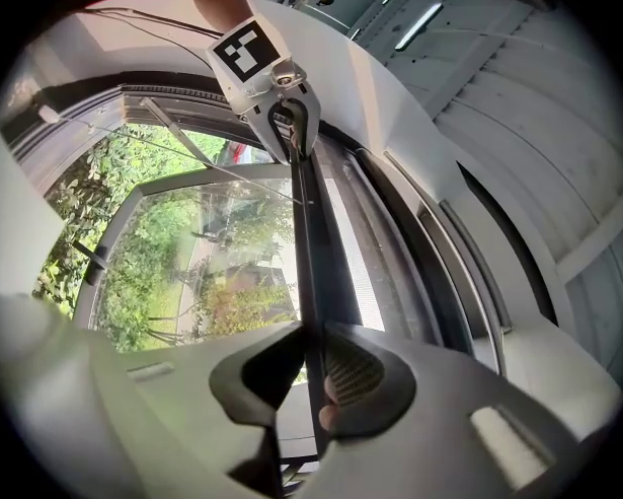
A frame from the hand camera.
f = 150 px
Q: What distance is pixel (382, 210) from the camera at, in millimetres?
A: Around 314 millimetres.
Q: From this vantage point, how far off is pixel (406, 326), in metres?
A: Around 0.214 metres.
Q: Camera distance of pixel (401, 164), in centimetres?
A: Around 50.2 centimetres.
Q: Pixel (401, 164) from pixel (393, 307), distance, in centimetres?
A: Around 54.9 centimetres.
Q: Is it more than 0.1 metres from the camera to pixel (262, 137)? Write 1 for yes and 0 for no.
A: 1
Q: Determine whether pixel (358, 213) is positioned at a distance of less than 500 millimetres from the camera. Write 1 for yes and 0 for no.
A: 1
